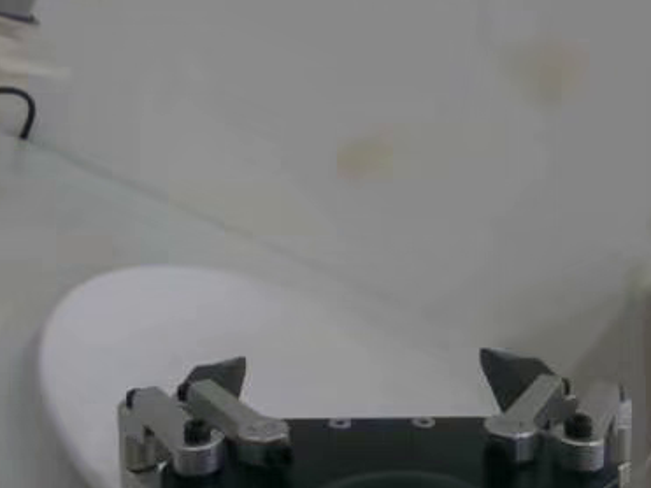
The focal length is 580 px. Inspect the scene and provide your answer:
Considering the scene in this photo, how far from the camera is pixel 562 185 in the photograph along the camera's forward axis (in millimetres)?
691

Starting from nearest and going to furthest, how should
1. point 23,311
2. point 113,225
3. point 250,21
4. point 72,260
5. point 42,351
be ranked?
point 42,351 < point 23,311 < point 72,260 < point 113,225 < point 250,21

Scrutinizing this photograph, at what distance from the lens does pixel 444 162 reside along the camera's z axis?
26.74 inches

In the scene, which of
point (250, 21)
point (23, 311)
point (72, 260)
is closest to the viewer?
point (23, 311)

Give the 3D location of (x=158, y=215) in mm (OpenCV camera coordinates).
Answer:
(-175, -31, 612)

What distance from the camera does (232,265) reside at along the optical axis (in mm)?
563

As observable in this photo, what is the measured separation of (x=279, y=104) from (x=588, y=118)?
0.367 m

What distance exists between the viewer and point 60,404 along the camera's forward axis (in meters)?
0.242

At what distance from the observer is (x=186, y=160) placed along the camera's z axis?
666mm

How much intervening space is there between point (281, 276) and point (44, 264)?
24.4cm

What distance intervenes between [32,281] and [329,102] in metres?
0.390

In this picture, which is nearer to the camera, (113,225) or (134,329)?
(134,329)

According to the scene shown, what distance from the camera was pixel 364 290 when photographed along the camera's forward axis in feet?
2.250

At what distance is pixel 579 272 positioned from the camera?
2.337 ft

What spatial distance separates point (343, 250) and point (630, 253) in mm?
361

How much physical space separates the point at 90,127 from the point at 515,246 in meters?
0.517

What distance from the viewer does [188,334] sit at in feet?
1.255

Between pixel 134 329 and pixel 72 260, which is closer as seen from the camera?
pixel 134 329

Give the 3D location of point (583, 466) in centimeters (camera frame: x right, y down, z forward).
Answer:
(6.6, 5.7, 14.7)

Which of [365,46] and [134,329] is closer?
[134,329]

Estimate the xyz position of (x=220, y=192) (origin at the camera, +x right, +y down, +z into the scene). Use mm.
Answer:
(-122, -60, 674)

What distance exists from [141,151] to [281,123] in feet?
0.534

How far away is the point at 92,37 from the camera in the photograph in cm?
63.8
